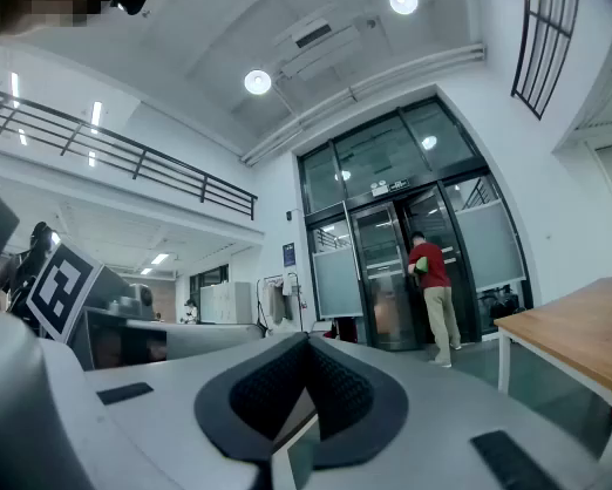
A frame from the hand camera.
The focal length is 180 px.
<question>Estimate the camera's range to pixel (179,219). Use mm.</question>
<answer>I'd estimate 2355 mm.</answer>
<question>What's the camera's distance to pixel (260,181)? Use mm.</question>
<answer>Depth: 4098 mm.</answer>
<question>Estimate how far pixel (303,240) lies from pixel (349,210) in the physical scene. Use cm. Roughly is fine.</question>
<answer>Best guess: 101 cm.</answer>
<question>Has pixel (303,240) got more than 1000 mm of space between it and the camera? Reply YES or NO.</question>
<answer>YES.</answer>
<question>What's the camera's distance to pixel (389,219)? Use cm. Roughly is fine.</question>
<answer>That's 265 cm.</answer>
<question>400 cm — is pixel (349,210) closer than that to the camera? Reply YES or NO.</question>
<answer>YES.</answer>
